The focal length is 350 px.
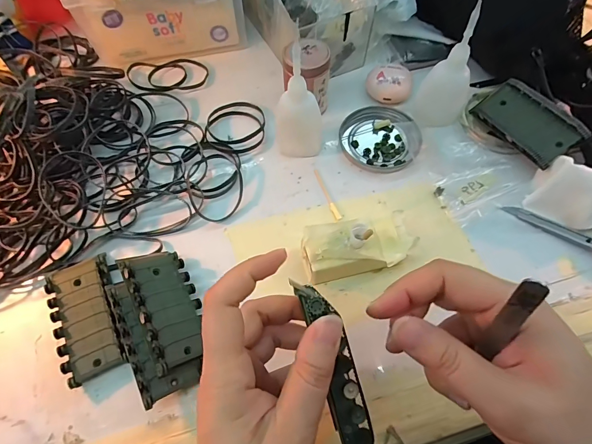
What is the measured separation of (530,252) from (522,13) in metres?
0.225

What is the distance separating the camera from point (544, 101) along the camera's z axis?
310 millimetres

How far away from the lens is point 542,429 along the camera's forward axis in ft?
0.477

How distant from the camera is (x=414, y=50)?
40.3 cm

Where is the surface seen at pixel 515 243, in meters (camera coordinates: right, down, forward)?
(0.186, 0.018, 0.293)

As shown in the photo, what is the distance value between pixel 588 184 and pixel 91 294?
40.5cm

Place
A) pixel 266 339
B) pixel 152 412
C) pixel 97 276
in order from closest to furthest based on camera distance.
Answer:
pixel 266 339
pixel 152 412
pixel 97 276

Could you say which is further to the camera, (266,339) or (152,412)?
(152,412)

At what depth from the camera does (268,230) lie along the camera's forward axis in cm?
30.5

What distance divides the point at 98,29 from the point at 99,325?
1.032ft

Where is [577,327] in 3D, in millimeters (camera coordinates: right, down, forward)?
(209, 78, 257)

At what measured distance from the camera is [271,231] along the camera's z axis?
30.5 centimetres

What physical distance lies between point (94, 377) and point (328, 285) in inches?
7.31

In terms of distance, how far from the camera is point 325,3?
0.358m

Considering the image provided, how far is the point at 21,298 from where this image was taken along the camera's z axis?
0.284 meters

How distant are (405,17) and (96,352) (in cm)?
43.0

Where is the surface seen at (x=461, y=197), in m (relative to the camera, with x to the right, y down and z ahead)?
(0.148, -0.022, 0.310)

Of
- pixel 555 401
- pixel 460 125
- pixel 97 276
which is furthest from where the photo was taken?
pixel 460 125

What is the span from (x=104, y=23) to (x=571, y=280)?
1.656ft

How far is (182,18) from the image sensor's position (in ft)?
1.250

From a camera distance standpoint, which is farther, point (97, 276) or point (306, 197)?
point (306, 197)

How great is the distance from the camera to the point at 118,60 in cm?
40.6

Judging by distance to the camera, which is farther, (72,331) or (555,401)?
(72,331)
